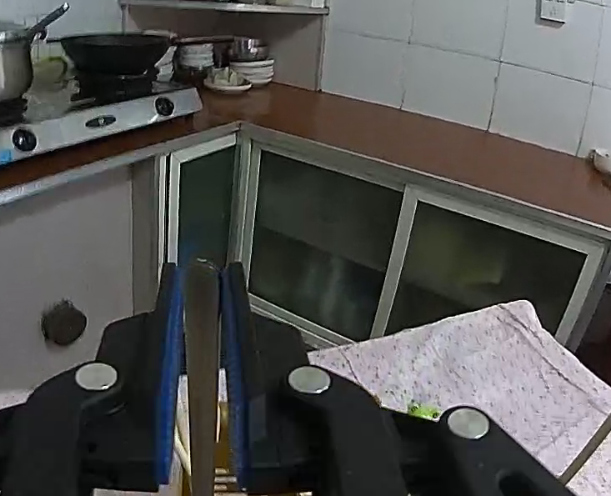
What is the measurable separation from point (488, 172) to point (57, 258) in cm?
109.2

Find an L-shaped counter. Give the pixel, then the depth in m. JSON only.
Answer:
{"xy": [409, 131], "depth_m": 1.529}

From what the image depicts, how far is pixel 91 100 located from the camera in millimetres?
1136

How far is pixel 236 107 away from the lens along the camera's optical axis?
155.7 centimetres

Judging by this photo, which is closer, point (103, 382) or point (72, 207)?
point (103, 382)

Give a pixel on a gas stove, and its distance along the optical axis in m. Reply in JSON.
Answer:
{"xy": [68, 121], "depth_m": 1.013}

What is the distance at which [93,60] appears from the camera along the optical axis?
1190 millimetres

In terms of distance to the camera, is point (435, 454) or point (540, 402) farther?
point (540, 402)

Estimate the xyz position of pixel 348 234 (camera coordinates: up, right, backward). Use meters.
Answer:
(0.036, 0.122, -1.451)

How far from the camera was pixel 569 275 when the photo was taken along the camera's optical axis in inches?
44.39

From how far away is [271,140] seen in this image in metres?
1.412

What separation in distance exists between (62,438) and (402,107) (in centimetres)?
183.0

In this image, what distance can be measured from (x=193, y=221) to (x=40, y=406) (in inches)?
55.59

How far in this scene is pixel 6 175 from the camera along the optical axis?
2.930 feet

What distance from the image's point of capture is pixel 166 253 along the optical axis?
137.4 cm

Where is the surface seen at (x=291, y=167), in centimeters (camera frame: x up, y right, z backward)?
(22.8, -3.9, -146.1)

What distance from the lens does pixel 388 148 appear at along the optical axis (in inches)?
53.51

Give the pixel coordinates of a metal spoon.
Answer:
[201, 423]

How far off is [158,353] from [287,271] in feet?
5.029
